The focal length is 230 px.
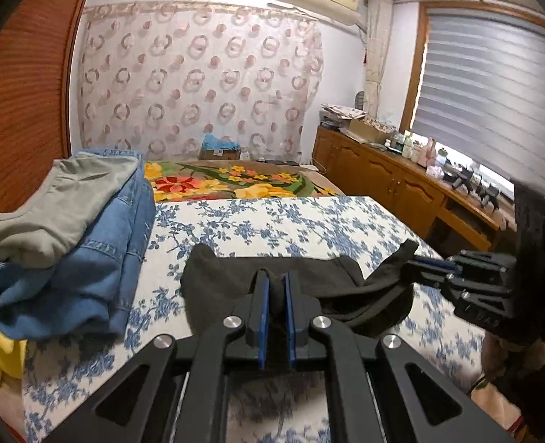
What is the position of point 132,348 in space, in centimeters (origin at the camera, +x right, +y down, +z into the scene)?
(-13.4, 12.1, 15.9)

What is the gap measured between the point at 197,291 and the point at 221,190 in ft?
2.979

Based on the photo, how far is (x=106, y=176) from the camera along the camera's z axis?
219mm

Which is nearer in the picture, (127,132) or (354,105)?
(127,132)

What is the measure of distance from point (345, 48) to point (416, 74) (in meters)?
0.827

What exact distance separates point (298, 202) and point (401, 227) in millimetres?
243

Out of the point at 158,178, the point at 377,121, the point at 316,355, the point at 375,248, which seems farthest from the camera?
the point at 377,121

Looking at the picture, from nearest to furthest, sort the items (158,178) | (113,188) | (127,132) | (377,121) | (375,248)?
1. (113,188)
2. (375,248)
3. (158,178)
4. (127,132)
5. (377,121)

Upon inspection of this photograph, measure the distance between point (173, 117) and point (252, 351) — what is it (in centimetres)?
204.8

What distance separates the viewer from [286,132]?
6.775ft

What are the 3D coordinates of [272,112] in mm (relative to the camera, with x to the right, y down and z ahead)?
(-5, -1013, 1930)

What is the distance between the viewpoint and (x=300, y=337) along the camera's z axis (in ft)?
0.242

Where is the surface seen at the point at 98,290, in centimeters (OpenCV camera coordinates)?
(-14.9, 5.9, 14.5)

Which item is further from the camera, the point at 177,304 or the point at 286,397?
the point at 177,304

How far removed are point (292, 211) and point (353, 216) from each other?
13.5cm

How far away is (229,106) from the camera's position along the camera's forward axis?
1807 millimetres

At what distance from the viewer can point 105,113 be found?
1380 millimetres

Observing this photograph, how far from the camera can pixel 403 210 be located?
53.48 inches

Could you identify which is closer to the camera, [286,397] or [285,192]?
[286,397]

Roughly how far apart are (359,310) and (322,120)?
91.55 inches

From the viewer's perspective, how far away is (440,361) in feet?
0.589

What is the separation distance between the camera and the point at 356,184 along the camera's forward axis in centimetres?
179.5

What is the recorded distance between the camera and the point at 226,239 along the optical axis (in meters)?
0.328
